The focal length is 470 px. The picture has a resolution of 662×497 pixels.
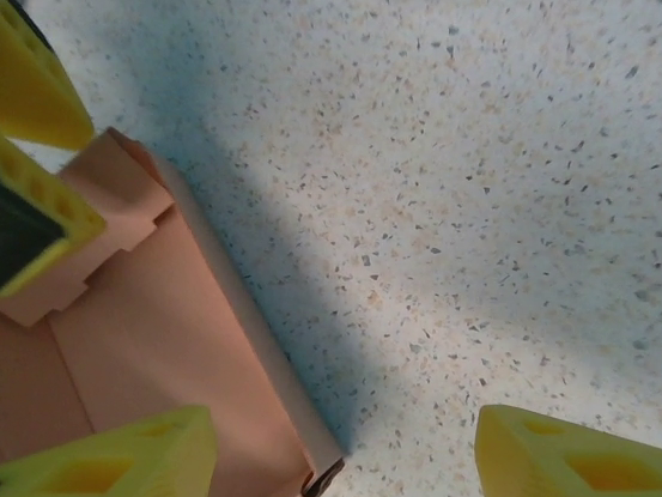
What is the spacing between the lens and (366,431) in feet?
0.595

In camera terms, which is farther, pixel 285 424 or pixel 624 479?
pixel 285 424

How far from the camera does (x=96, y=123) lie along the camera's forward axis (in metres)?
0.250

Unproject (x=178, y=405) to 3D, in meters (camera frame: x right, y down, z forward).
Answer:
(-0.067, 0.069, 0.205)

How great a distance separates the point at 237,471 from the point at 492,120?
0.177 m

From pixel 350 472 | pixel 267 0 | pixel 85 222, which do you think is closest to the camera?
pixel 85 222

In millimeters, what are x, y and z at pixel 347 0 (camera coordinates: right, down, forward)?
(8, -116, 219)

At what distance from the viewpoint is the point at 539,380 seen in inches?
6.58

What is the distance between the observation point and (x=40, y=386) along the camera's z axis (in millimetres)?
207

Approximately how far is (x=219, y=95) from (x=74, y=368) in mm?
149

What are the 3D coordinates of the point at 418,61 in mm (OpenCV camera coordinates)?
(38, -81, 203)

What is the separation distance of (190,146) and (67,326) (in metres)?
0.107

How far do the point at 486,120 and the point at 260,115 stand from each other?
0.335ft

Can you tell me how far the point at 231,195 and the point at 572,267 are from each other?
146 mm

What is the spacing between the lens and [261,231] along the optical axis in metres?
0.210

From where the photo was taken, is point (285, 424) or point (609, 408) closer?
point (609, 408)

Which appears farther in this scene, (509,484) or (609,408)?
(609,408)

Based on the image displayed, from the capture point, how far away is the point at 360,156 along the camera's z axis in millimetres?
203

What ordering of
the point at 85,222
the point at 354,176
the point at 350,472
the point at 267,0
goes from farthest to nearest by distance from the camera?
1. the point at 267,0
2. the point at 354,176
3. the point at 350,472
4. the point at 85,222

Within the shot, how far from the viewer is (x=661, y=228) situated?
0.164 meters

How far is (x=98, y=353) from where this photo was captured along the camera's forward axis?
22.1 cm

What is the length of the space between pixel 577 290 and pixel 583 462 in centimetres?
11.3

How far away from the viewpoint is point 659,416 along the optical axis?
0.507 feet
